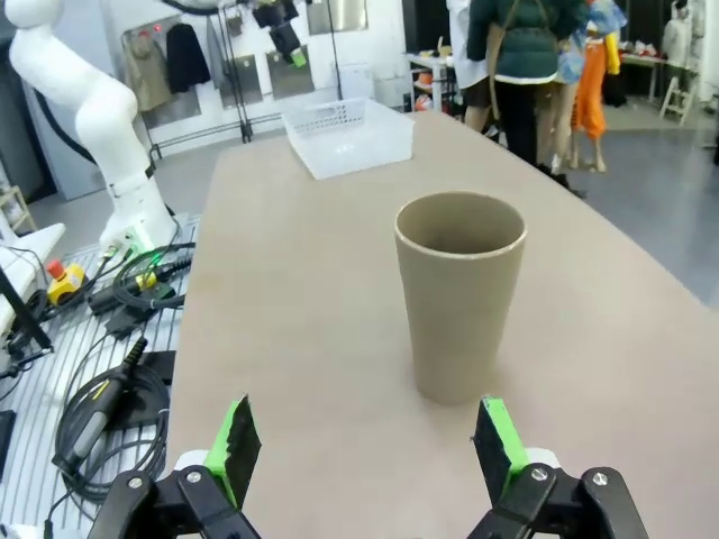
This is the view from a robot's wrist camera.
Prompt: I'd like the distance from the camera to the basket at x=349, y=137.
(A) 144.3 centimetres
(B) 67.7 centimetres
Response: B

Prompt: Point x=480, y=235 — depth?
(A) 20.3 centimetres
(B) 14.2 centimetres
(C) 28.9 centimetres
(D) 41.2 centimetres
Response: C

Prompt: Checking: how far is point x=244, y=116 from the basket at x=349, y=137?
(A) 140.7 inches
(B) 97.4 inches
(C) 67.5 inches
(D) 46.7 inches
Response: A

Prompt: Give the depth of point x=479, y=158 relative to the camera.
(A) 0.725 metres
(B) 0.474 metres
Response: A

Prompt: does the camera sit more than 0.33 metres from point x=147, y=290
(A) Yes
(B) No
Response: A

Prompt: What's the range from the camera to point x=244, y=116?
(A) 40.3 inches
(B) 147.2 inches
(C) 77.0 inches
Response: B

